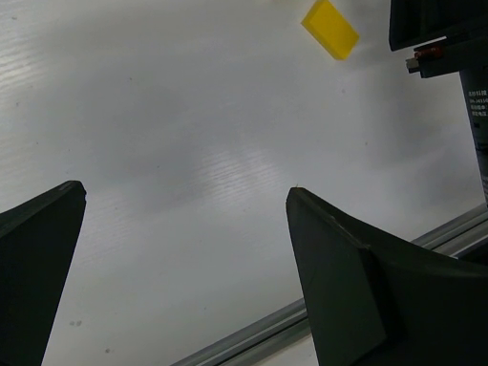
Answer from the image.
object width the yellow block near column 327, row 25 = 2.9 centimetres
